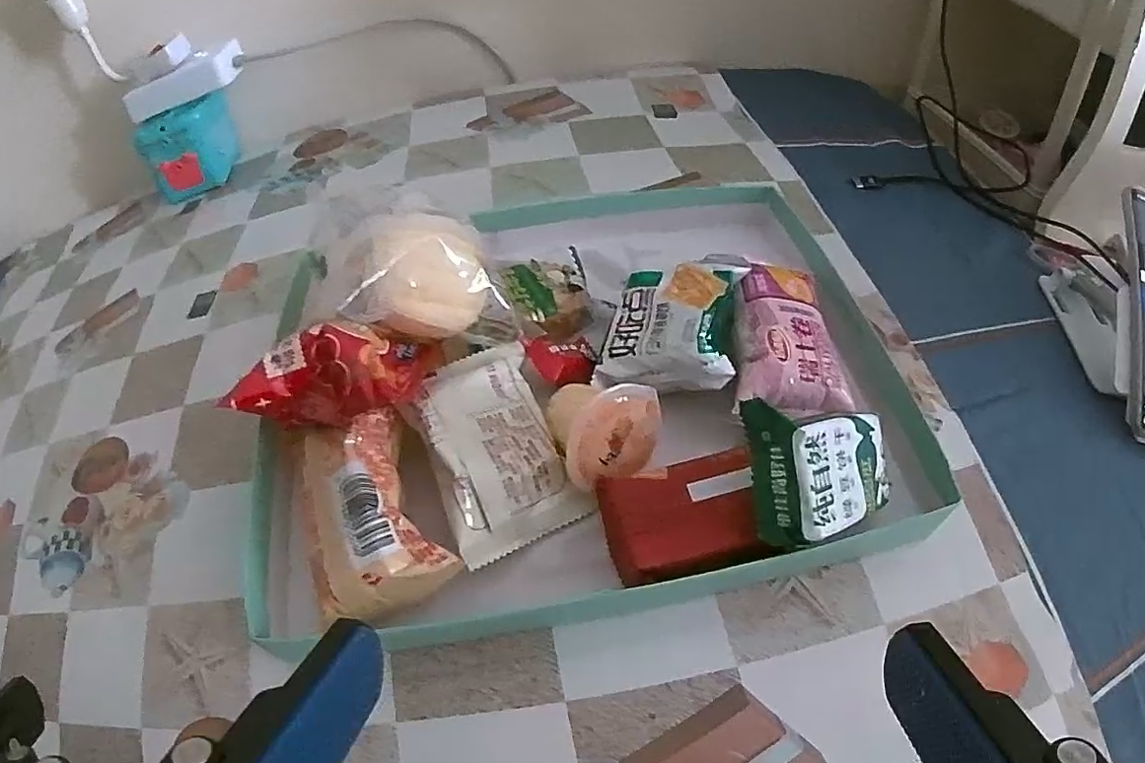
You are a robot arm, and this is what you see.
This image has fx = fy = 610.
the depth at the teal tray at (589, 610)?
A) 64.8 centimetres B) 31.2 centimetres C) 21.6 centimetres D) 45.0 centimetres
C
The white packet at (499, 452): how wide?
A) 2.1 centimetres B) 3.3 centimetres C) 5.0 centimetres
C
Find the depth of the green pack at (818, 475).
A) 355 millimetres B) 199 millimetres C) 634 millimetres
B
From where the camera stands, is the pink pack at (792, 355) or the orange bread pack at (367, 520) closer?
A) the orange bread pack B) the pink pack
A
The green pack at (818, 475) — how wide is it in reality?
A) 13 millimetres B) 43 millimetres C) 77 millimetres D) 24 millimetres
B
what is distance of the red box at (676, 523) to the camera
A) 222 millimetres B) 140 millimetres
A
